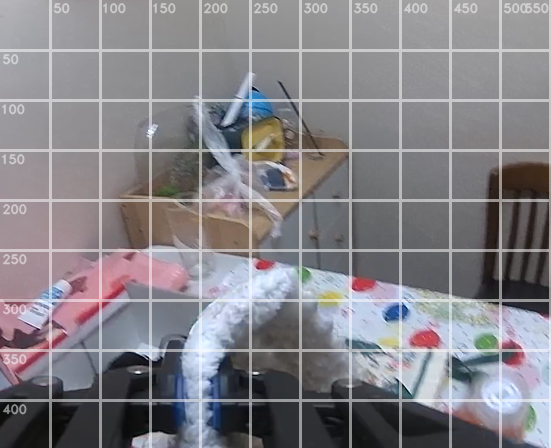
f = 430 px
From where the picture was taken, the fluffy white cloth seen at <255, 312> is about 13.6 cm away.
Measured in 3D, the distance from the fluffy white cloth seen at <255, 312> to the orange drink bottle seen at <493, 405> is 19.3 cm.
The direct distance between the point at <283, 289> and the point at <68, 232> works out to 78.4 cm.
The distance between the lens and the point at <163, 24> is 100.0 cm.
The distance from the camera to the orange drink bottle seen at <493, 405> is 23.0 cm.
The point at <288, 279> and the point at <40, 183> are 74.8 cm apart.
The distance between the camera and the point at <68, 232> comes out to 80.6 cm.
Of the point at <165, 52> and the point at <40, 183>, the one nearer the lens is the point at <40, 183>.
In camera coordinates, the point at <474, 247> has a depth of 119.9 cm.
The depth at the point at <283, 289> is 14.3 cm.
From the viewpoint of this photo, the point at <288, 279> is 14.5 cm away.
